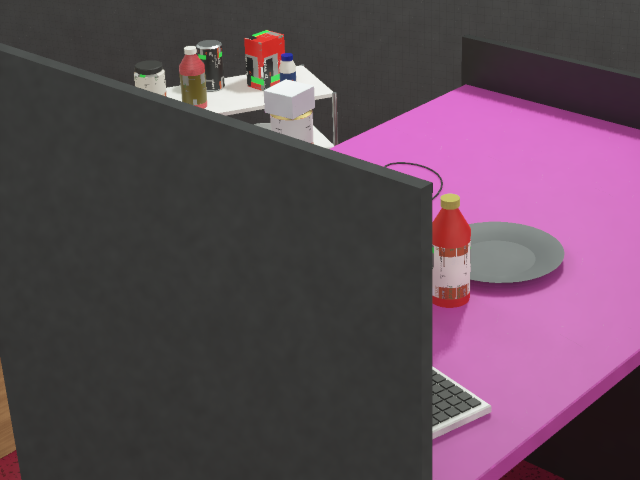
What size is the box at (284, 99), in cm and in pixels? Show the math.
Actual span ≈ 8.7 cm
Opposite edges: (264, 99), (314, 99)
Apparent span = 314 - 264 = 50 px
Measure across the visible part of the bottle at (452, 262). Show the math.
Actual span ≈ 18.3 cm
Opposite edges: (452, 194), (452, 307)
Apparent span = 307 - 194 = 113 px
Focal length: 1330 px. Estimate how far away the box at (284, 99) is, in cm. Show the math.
Depth = focal length · actual span / apparent span = 1330 · 8.7 / 50 = 231.4 cm
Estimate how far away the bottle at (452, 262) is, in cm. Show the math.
Depth = focal length · actual span / apparent span = 1330 · 18.3 / 113 = 215.4 cm
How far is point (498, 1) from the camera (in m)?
4.412
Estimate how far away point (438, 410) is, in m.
1.811
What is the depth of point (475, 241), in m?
2.277
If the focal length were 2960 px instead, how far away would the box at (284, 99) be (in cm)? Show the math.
Depth = focal length · actual span / apparent span = 2960 · 8.7 / 50 = 515.0 cm
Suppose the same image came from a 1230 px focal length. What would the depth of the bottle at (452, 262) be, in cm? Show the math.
Depth = focal length · actual span / apparent span = 1230 · 18.3 / 113 = 199.2 cm
